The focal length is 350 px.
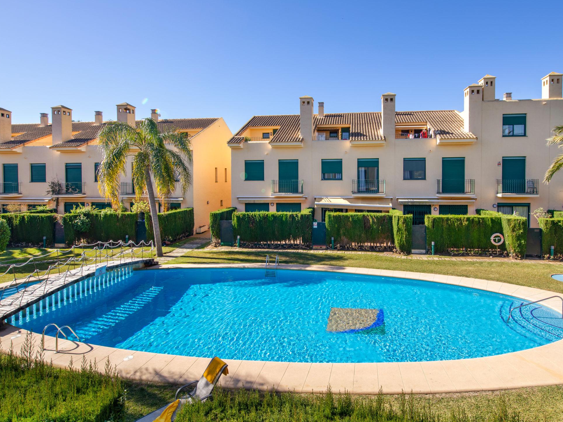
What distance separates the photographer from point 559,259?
61.2ft

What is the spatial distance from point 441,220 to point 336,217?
613 cm

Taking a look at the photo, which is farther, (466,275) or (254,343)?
(466,275)

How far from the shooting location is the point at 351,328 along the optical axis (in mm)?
10979

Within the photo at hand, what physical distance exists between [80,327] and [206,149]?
22.1 metres

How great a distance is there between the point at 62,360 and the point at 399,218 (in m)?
17.8

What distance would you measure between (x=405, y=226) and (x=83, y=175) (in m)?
26.4

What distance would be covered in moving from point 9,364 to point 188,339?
14.8 ft

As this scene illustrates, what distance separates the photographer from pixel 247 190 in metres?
28.7

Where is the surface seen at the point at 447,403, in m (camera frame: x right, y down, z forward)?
(2.98, 3.45, 6.26)

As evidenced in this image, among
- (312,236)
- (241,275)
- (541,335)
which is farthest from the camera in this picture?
(312,236)

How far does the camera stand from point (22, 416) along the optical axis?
16.5 ft

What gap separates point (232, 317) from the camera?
12.1 m

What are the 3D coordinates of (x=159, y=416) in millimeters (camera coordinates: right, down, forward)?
(-1881, 3183, 5365)

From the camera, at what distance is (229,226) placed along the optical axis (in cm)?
2367

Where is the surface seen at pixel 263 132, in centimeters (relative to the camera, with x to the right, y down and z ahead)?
(-172, -740, 3296)

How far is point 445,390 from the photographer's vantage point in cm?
668

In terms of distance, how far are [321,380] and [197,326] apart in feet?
18.3

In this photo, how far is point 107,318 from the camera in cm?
1207

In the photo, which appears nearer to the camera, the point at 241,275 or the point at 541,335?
the point at 541,335

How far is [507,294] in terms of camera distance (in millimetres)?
13024

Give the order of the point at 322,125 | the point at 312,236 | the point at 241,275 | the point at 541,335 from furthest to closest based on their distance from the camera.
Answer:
the point at 322,125
the point at 312,236
the point at 241,275
the point at 541,335

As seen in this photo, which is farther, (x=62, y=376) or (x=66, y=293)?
(x=66, y=293)
